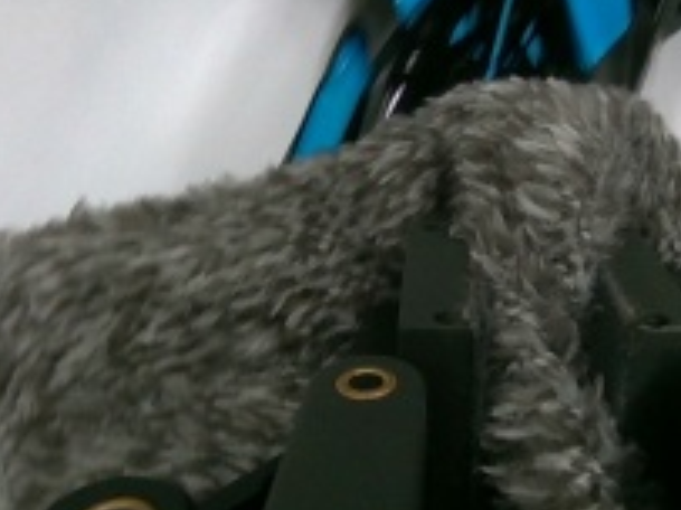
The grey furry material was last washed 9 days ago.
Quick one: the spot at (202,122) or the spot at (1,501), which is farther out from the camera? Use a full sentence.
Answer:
Comparing how far the spot at (1,501) and the spot at (202,122) are from the camera, the farther is the spot at (202,122).
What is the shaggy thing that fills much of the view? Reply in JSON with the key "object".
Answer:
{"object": "grey furry fabric"}
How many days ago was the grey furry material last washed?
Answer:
It was last washed 9 days ago.
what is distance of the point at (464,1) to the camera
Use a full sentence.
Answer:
The distance from the camera to the point at (464,1) is 0.147 m.
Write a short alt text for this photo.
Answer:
Robot gripper against fluffy fabric
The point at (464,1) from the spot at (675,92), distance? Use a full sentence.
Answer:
A string stretched from the point at (464,1) to the spot at (675,92) would measure 0.064 m.
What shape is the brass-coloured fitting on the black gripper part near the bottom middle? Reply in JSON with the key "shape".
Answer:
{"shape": "ring"}
